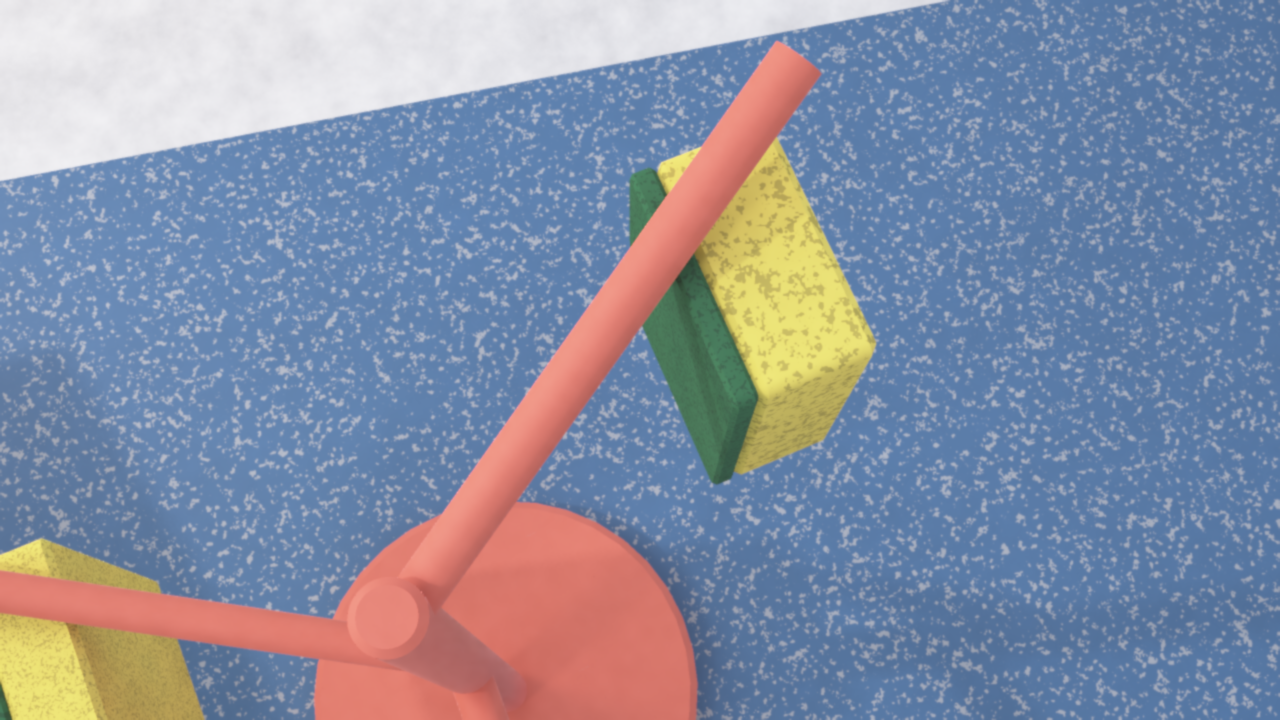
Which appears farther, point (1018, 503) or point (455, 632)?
point (1018, 503)

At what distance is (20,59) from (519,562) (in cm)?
96.5

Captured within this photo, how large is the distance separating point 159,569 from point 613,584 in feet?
0.631

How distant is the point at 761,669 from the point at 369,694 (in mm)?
160

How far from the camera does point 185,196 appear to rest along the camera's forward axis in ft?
2.199

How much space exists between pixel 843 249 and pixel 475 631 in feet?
0.764

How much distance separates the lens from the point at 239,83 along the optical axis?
1.344 m

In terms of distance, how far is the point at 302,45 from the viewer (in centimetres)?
135.4

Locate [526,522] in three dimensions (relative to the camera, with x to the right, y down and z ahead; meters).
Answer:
(-0.047, 0.068, 0.618)

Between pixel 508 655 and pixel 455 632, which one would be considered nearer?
pixel 455 632

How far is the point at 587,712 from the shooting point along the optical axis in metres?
0.597

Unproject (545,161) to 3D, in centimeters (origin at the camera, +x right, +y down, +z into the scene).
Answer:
(-4.3, -9.0, 67.6)

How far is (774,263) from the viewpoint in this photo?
12.53 inches

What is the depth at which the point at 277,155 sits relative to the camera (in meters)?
0.676

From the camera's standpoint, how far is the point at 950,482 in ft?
2.090

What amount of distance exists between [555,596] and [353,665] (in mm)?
86

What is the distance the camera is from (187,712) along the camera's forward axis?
0.489 metres

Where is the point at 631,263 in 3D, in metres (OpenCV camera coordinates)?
(-0.002, -0.020, 0.309)

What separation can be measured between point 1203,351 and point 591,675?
0.303 m

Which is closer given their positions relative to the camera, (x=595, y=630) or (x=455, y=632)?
(x=455, y=632)

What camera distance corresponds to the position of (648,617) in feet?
1.993
